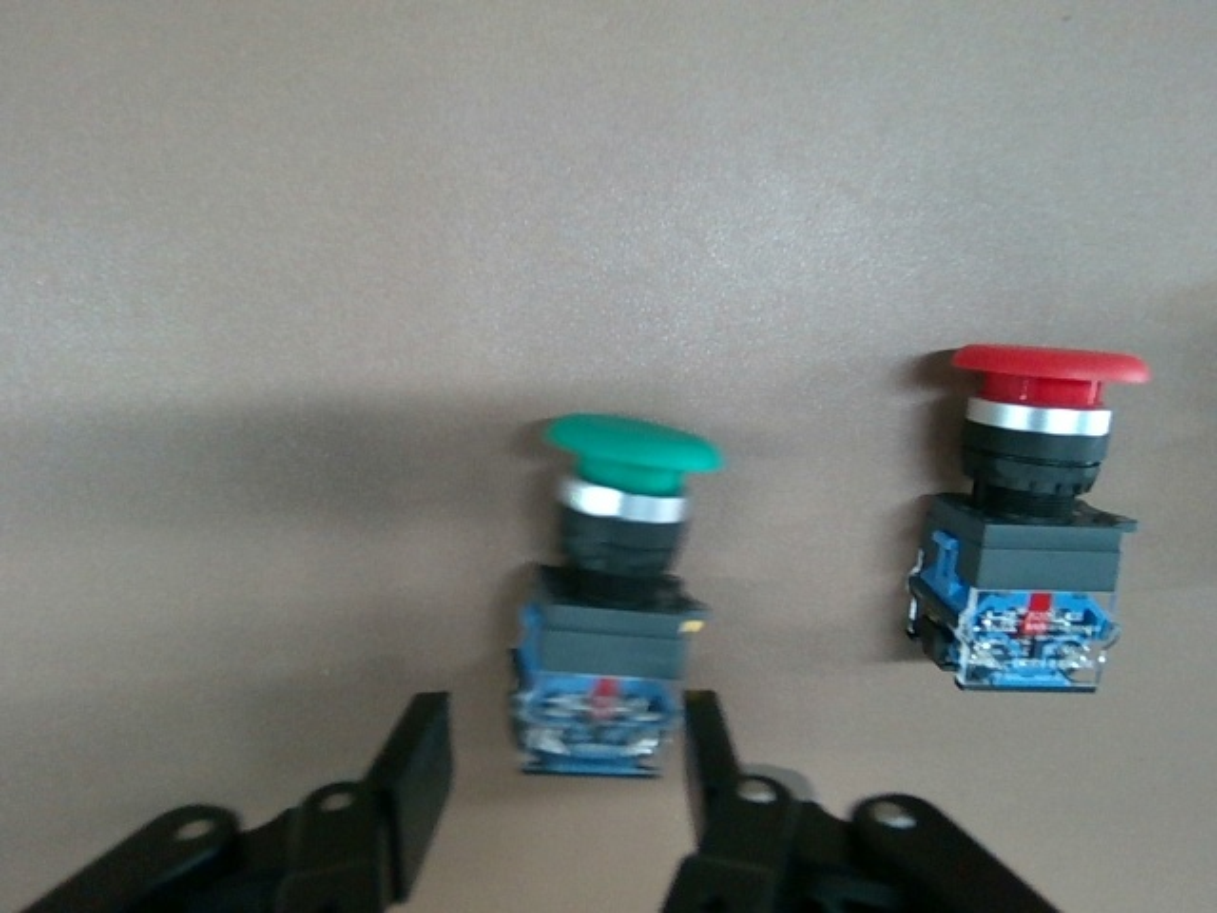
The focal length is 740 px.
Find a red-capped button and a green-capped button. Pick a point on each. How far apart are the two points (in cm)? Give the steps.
Red-capped button: pixel (1029, 375), depth ≈ 15.2 cm
Green-capped button: pixel (628, 455), depth ≈ 15.6 cm
Gap across the image ≈ 8.5 cm
Depth gap = 15.6 − 15.2 = 0.4 cm
Straight-line distance = √(gap across the image² + depth gap²) = √(8.5² + 0.4²) = 8.5 cm
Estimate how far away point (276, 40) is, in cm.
16.2
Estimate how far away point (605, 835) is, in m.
0.195
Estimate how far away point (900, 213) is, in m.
0.173
